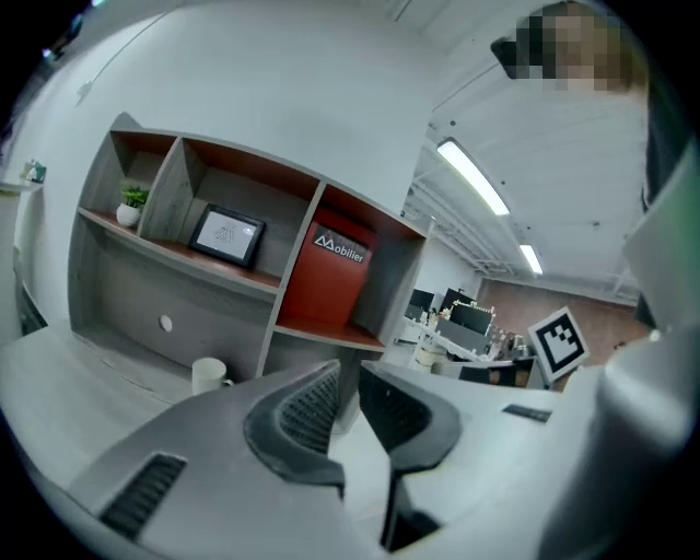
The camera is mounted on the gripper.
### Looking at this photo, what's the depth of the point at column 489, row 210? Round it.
about 204cm

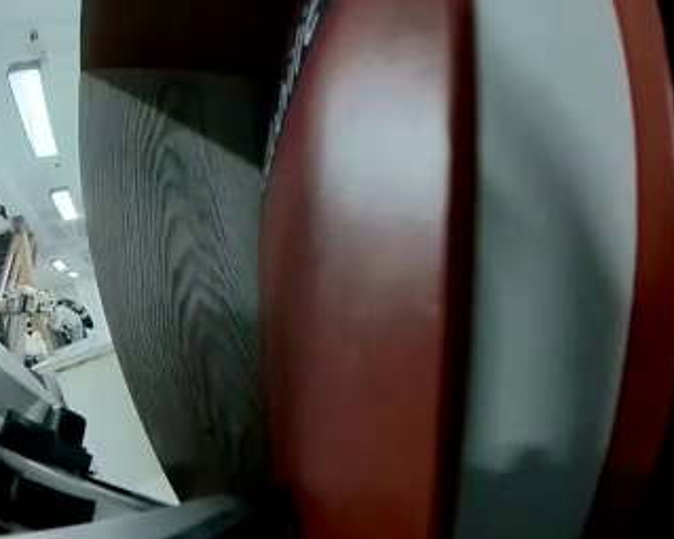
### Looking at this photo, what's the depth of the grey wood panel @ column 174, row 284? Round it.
about 17cm

